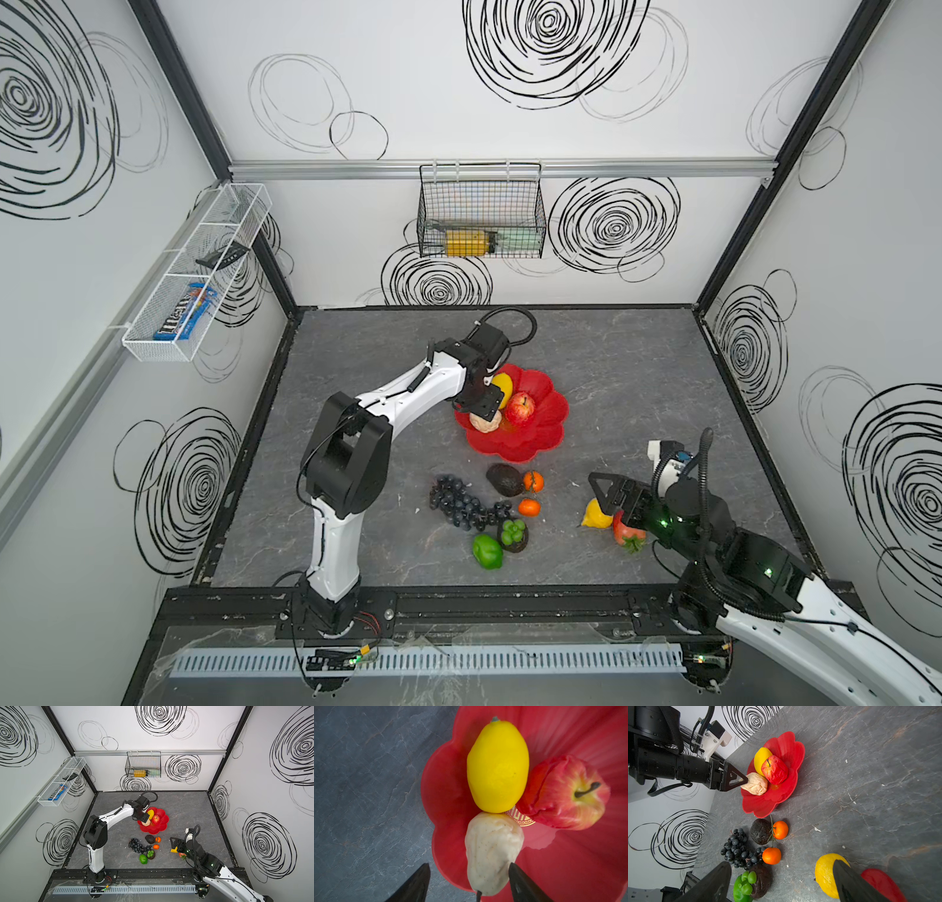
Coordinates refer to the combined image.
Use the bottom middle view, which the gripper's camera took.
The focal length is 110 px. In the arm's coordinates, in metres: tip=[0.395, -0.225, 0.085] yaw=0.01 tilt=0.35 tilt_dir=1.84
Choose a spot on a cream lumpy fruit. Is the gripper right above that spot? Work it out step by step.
Cream lumpy fruit: pixel (490, 850)
Going straight down, the gripper lands at: (469, 866)
Gap right in the picture ≈ 0.019 m
Gap up in the picture ≈ 0.013 m
Picture right, in the arm's axes = (cos(yaw), sin(yaw)) = (cos(0.01), sin(0.01)) = (1.000, 0.010)
Picture up, in the arm's axes = (-sin(yaw), cos(yaw)) = (-0.010, 1.000)
Move = gap right × picture right + gap up × picture up = 0.019 × (1.000, 0.010) + 0.013 × (-0.010, 1.000) = (0.019, 0.013) m
New position = tip + move = (0.395, -0.225) + (0.019, 0.013) = (0.414, -0.212) m
Length of the move = √(0.019² + 0.013²) = 0.023 m
Lined up (within 0.02 m)? 0.023 ≥ 0.02, so no
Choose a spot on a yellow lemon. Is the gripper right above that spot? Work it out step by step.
Yellow lemon: pixel (497, 765)
Going straight down, the gripper lands at: (469, 866)
Gap right in the picture ≈ 0.023 m
Gap up in the picture ≈ 0.082 m
Picture right, in the arm's axes = (cos(yaw), sin(yaw)) = (cos(0.01), sin(0.01)) = (1.000, 0.010)
Picture up, in the arm's axes = (-sin(yaw), cos(yaw)) = (-0.010, 1.000)
Move = gap right × picture right + gap up × picture up = 0.023 × (1.000, 0.010) + 0.082 × (-0.010, 1.000) = (0.022, 0.082) m
New position = tip + move = (0.395, -0.225) + (0.022, 0.082) = (0.417, -0.143) m
Length of the move = √(0.022² + 0.082²) = 0.085 m
Lined up (within 0.02 m)? 0.085 ≥ 0.02, so no
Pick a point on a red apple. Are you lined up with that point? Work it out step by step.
Red apple: pixel (565, 794)
Going straight down, the gripper lands at: (469, 866)
Gap right in the picture ≈ 0.078 m
Gap up in the picture ≈ 0.059 m
Picture right, in the arm's axes = (cos(yaw), sin(yaw)) = (cos(0.01), sin(0.01)) = (1.000, 0.010)
Picture up, in the arm's axes = (-sin(yaw), cos(yaw)) = (-0.010, 1.000)
Move = gap right × picture right + gap up × picture up = 0.078 × (1.000, 0.010) + 0.059 × (-0.010, 1.000) = (0.077, 0.060) m
New position = tip + move = (0.395, -0.225) + (0.077, 0.060) = (0.472, -0.165) m
Length of the move = √(0.077² + 0.060²) = 0.098 m
Lined up (within 0.02 m)? 0.098 ≥ 0.02, so no
